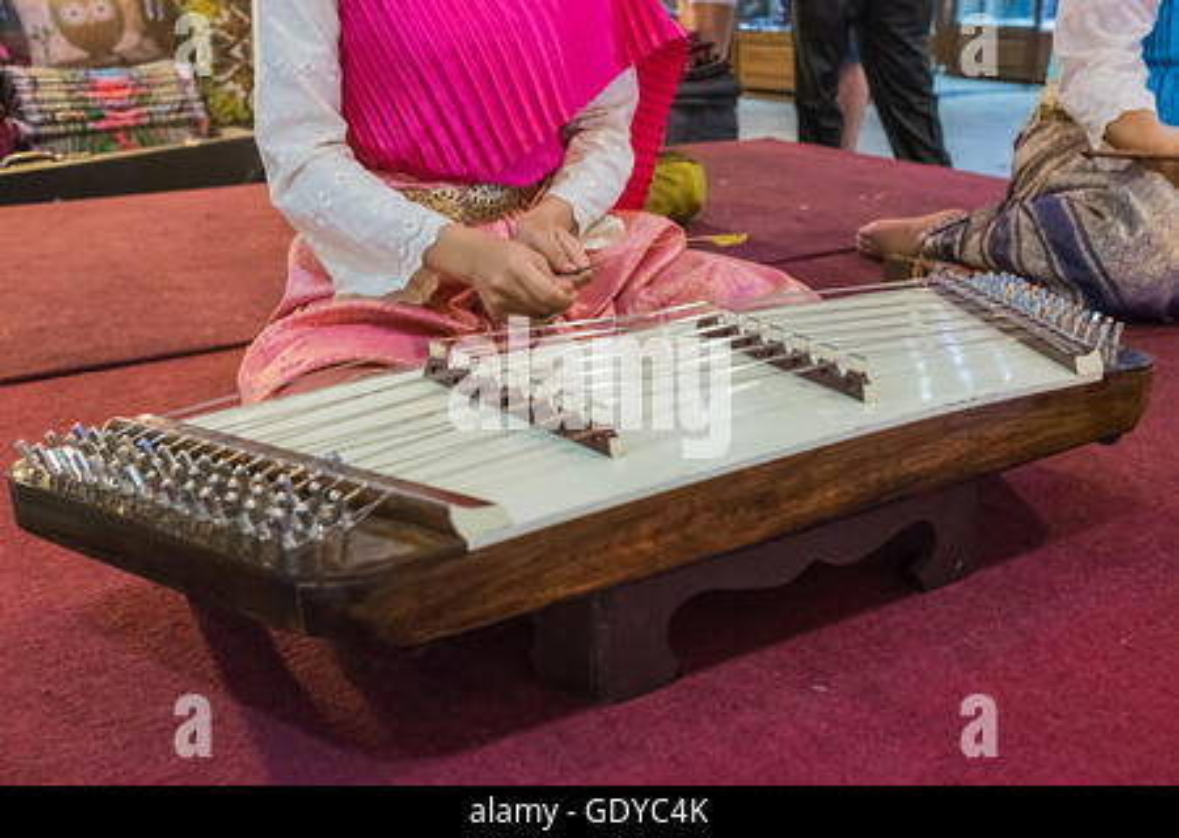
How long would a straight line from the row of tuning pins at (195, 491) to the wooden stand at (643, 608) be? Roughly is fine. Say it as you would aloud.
thirty-two centimetres
